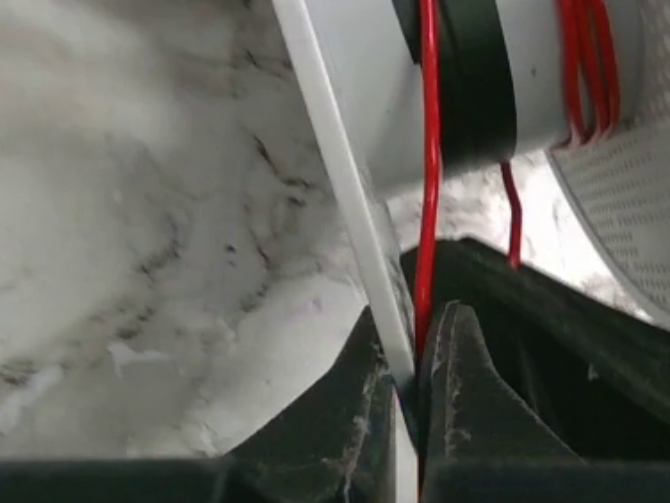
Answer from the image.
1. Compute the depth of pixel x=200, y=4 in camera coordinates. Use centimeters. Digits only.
24.5
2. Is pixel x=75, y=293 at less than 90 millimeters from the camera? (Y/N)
N
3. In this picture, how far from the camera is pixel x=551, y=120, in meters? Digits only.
0.181
